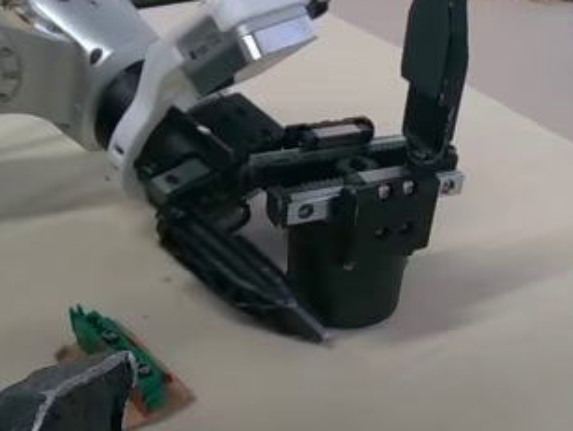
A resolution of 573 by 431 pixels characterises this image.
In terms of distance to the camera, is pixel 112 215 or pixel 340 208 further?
pixel 112 215

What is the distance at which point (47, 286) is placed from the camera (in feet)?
0.957

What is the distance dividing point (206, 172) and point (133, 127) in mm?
35

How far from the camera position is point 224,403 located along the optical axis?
24.0cm

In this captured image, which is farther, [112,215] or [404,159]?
[112,215]

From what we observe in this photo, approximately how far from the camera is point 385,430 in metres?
0.234

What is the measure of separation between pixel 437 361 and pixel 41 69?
0.198 meters

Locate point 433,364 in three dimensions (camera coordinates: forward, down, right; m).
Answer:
(0.263, 0.055, 0.054)

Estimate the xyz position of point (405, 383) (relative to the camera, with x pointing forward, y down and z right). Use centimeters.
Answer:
(25.4, 5.9, 4.3)

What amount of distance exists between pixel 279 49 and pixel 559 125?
274 mm

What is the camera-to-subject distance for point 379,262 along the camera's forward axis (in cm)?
27.2

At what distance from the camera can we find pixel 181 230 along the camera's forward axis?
0.965 feet

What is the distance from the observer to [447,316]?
289mm

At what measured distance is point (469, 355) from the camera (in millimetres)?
269

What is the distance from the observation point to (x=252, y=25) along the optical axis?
0.269 m

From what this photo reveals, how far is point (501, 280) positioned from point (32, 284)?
193mm

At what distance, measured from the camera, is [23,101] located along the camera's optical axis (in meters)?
0.322

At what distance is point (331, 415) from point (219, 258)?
80 millimetres

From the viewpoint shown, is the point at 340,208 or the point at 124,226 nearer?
the point at 340,208

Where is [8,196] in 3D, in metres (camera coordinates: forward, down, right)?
(0.350, -0.008, -0.127)
